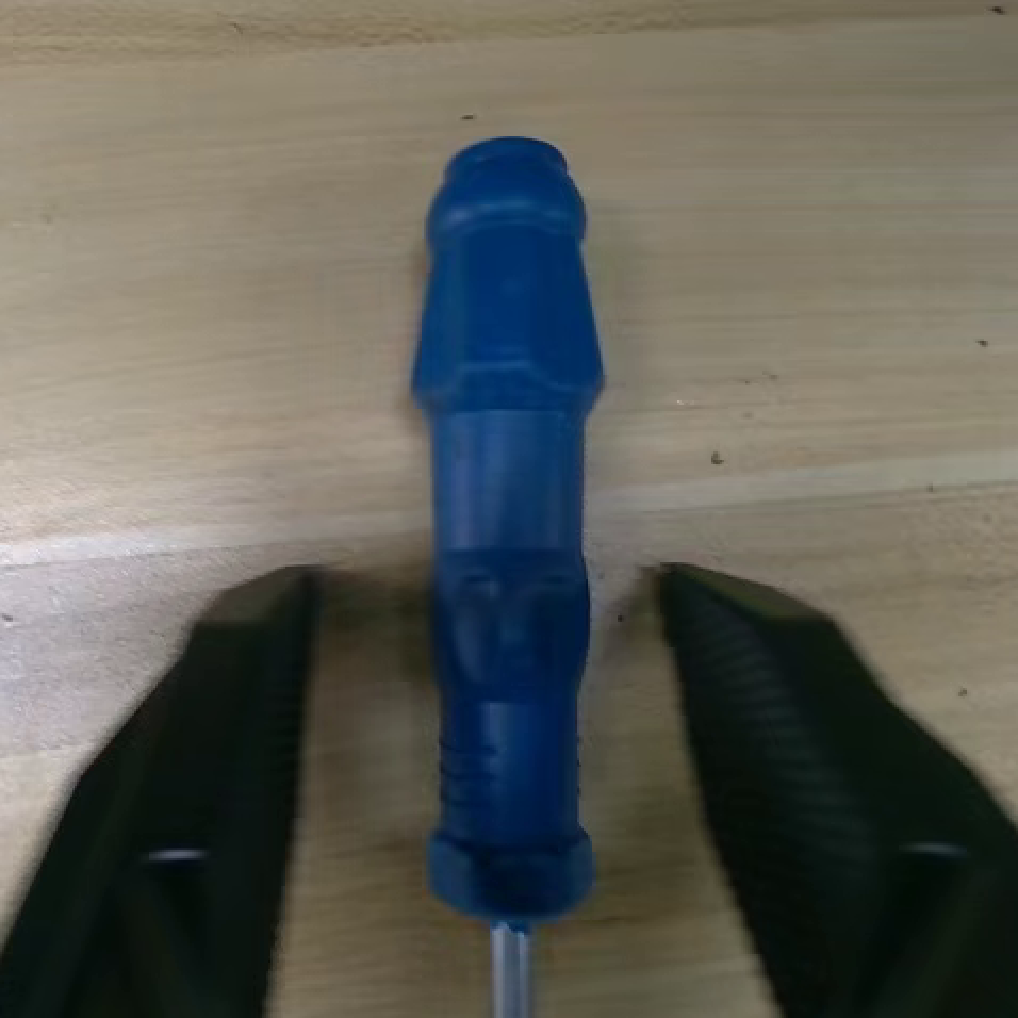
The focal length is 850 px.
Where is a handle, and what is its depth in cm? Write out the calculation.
Location: (507, 533)
Edge pixels: (507, 139), (507, 918)
Apparent size = 918 - 139 = 779 px
Actual size ≈ 8.8 cm
Distance = focal length * actual size / apparent size = 850 * 8.8 / 779 = 9.6 cm
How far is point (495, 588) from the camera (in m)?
0.09
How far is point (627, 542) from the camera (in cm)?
10.9
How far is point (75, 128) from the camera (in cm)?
11.5
